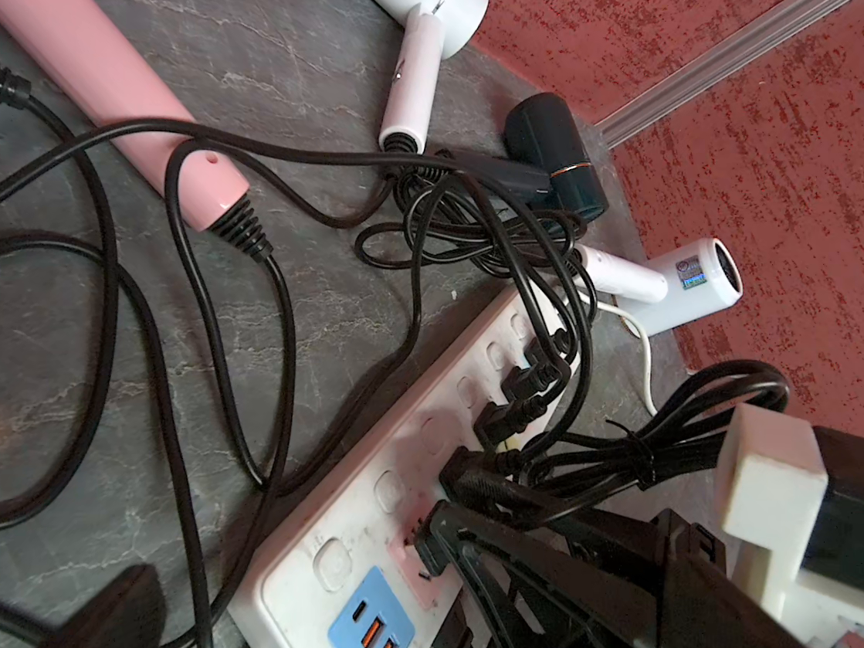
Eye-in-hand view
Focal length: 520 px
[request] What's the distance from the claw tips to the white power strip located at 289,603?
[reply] 12.0 cm.
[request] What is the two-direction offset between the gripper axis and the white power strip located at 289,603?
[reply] Left: 4.6 cm and down: 9.3 cm.
